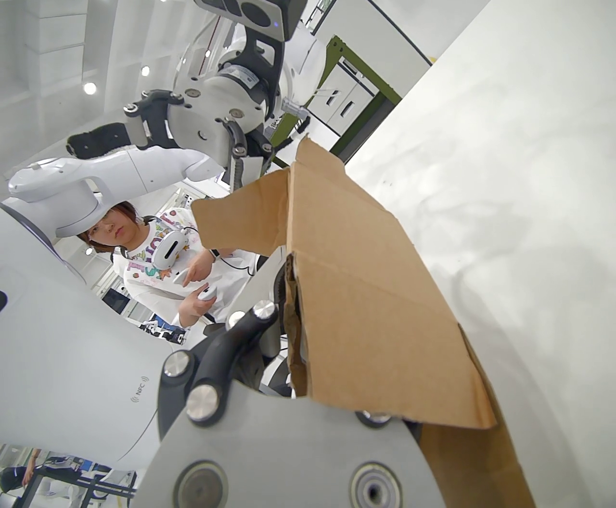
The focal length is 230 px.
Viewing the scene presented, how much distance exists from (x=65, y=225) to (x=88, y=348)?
227 millimetres

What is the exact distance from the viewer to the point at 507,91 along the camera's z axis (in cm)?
23.9

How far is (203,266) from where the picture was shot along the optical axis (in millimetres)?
804

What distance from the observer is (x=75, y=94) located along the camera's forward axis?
354.8cm

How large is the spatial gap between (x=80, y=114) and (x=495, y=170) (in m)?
5.890

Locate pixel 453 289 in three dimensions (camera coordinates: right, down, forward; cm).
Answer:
(14.7, 4.7, 21.7)

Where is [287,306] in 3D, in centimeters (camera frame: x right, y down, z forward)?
(-0.6, 2.4, 8.5)

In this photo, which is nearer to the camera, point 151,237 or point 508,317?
point 508,317

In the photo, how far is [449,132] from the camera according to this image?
0.300 m

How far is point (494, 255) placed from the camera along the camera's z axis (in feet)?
0.652

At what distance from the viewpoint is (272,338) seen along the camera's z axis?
78 millimetres

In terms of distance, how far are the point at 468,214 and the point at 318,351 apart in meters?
0.253

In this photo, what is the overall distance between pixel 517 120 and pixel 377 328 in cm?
29.2

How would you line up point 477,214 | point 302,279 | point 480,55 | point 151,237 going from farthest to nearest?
point 151,237 → point 480,55 → point 477,214 → point 302,279

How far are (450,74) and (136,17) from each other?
572.8cm

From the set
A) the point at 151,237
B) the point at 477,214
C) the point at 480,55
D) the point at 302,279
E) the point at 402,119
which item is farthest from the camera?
the point at 151,237

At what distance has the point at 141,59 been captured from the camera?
4141 mm

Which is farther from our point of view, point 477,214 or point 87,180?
point 87,180

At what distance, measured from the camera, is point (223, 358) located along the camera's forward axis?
0.066 meters

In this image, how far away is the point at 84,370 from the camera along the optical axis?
0.955 feet

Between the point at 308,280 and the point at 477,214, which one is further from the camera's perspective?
the point at 477,214

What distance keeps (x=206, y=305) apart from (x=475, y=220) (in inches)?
32.55

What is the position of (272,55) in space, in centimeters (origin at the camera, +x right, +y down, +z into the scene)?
(-2.7, -16.0, 19.2)
